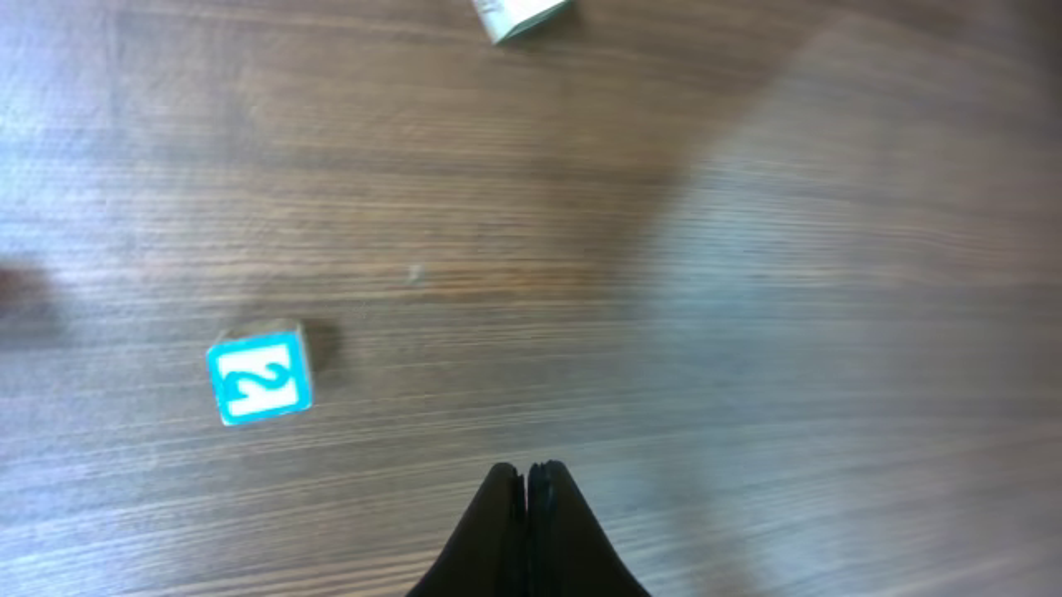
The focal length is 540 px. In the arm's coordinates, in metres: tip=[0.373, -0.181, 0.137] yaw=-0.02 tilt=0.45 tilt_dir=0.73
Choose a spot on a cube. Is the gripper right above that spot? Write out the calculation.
Cube: at (256, 357)
Spot straight below the gripper: (414, 324)
Error right in the image: about -0.058 m
Error up in the image: about -0.002 m
Image right, in the arm's axes = (cos(yaw), sin(yaw)) = (cos(-0.02), sin(-0.02)) = (1.000, -0.020)
Image up, in the arm's axes = (-sin(yaw), cos(yaw)) = (0.020, 1.000)
Move = error right * image right + error up * image up = -0.058 * (1.000, -0.020) + (-0.002) * (0.020, 1.000) = (-0.058, -0.001) m
Target = tip + move = (0.373, -0.181) + (-0.058, -0.001) = (0.315, -0.182) m
Length of the move = sqrt((-0.058)^2 + (-0.001)^2) = 0.058 m
Lined up (within 0.02 m)? 0.058 >= 0.02, so no
